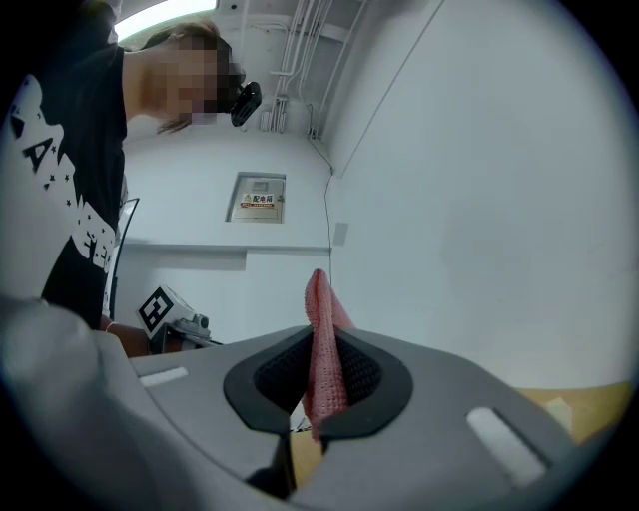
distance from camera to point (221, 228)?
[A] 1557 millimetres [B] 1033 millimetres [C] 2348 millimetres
B
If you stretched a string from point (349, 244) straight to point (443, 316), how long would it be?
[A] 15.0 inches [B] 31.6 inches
B
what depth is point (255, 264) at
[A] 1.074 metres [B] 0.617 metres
A
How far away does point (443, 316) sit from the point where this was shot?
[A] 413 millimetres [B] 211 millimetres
A
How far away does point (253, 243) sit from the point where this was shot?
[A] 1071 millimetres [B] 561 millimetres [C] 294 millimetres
A
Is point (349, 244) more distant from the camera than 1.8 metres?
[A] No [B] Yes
A
